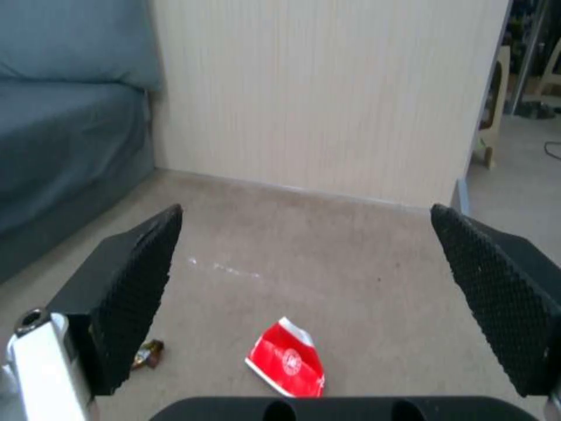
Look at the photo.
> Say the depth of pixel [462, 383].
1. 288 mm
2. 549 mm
2. 549 mm
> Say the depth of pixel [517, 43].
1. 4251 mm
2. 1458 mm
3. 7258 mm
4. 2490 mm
4. 2490 mm
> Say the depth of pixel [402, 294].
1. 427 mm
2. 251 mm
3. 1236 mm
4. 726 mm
4. 726 mm
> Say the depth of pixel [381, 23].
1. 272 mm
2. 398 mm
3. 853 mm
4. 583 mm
3. 853 mm
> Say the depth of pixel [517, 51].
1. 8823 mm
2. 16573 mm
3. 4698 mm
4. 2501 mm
4. 2501 mm
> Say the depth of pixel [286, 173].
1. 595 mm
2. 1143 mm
2. 1143 mm
